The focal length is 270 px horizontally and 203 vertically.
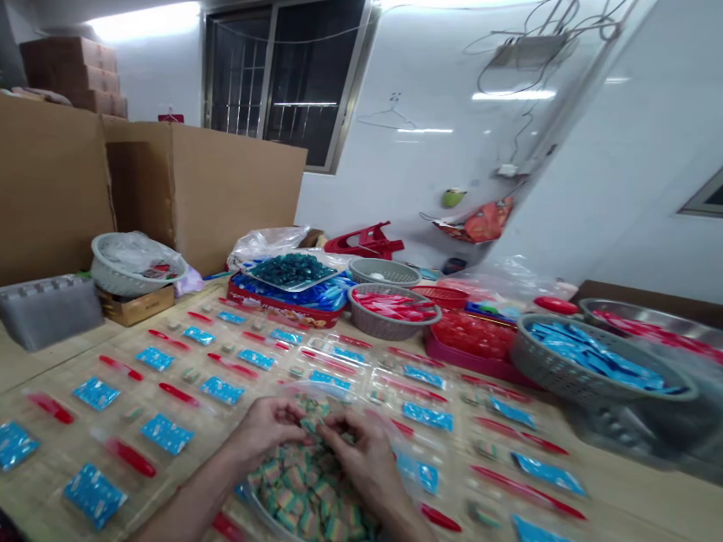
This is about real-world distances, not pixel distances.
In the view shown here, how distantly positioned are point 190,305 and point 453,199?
1.95 metres

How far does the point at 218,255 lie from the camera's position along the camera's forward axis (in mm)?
848

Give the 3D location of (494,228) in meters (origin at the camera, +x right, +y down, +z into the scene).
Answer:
(0.756, -0.351, 2.008)

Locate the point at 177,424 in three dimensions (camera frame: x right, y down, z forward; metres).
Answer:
(-0.280, 0.324, 0.374)

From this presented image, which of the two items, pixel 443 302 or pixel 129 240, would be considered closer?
pixel 129 240

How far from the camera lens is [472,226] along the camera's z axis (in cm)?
202.1

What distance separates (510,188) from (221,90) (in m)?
2.36

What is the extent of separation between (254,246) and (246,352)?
458mm

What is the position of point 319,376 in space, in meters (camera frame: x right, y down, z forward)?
(-0.086, 0.282, 0.569)

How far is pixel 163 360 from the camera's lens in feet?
1.52

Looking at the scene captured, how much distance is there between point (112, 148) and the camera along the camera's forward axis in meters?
0.56

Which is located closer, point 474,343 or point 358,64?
point 474,343

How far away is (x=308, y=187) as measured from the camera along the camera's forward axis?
2.13 m

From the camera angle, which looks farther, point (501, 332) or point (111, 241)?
point (501, 332)

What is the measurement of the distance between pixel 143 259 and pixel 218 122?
232.1cm

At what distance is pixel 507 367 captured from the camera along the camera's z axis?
0.77 m

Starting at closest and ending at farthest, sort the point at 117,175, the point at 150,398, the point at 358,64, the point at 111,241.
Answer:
the point at 150,398, the point at 111,241, the point at 117,175, the point at 358,64

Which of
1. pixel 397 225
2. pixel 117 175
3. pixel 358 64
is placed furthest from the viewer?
pixel 397 225

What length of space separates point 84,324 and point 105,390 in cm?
24.2

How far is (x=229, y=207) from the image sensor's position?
2.594 feet

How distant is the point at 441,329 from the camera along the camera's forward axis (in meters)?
0.83

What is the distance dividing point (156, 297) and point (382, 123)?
197.0 cm

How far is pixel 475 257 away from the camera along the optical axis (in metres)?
2.43
